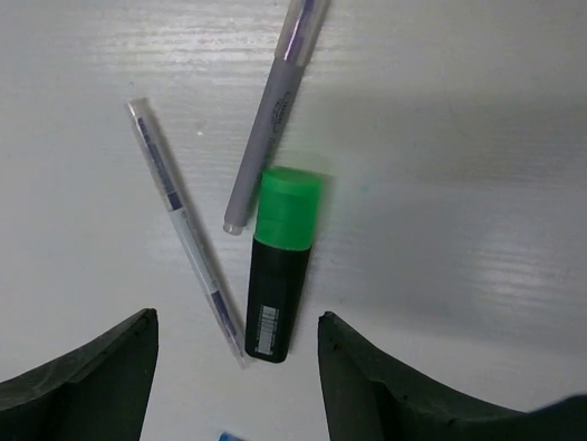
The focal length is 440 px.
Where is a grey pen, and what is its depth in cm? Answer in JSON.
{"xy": [304, 19], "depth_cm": 16.6}
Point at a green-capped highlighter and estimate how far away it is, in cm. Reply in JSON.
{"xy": [289, 198], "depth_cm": 18.9}
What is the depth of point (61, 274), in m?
0.268
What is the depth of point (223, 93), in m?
0.190
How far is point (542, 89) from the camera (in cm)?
15.6
